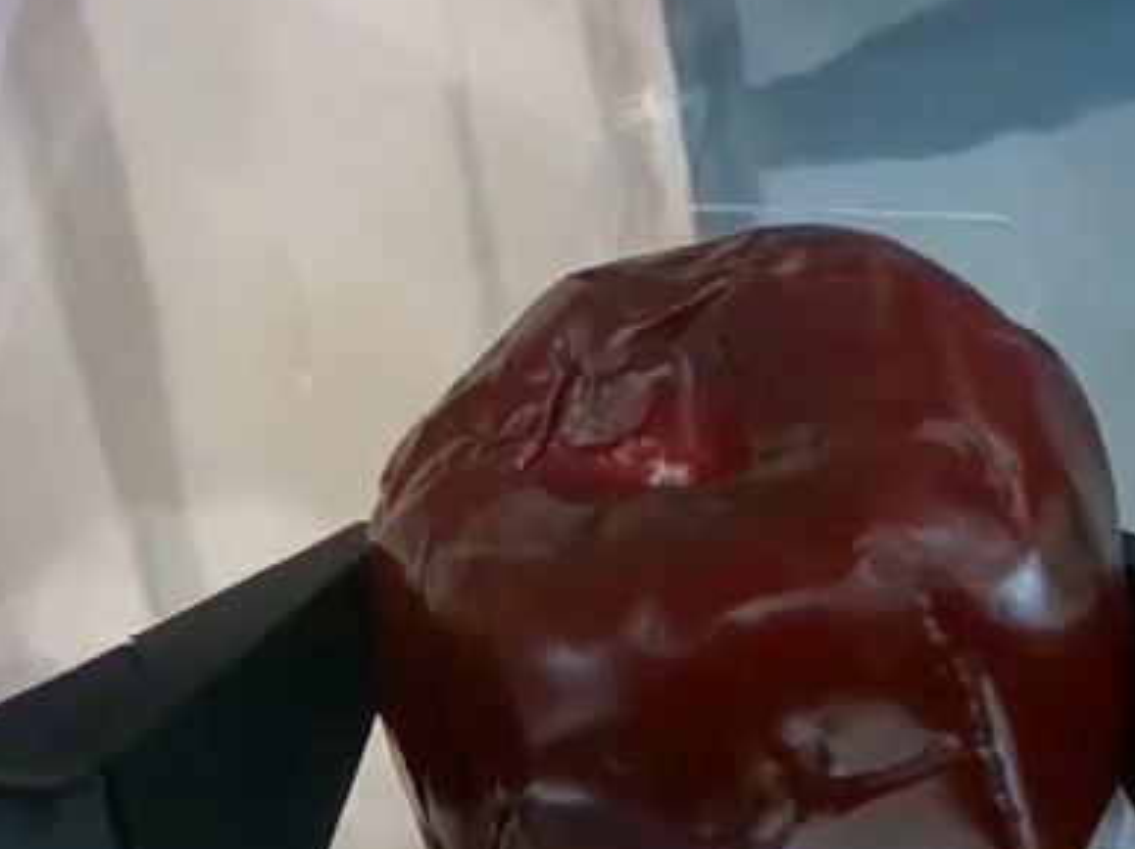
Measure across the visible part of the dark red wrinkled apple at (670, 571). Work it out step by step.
Actual size ≈ 6.6 cm
Endpoints: (374, 571), (1121, 571)
Size in the image = 1121 - 374 = 747 px
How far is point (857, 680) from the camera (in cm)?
6.9
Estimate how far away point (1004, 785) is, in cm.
7.2
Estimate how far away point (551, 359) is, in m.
0.090
